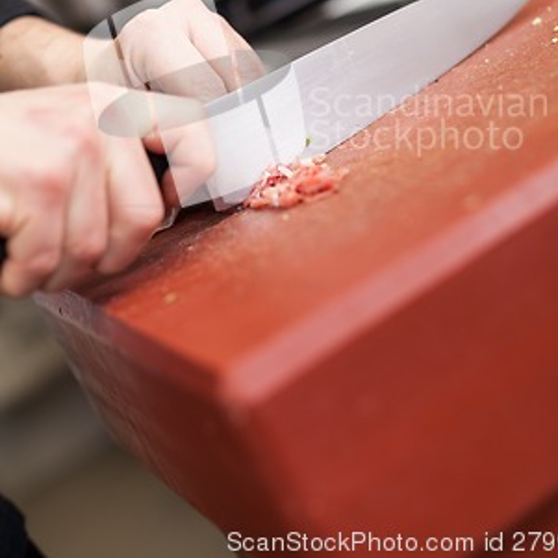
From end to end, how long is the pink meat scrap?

roughly 0.048 meters

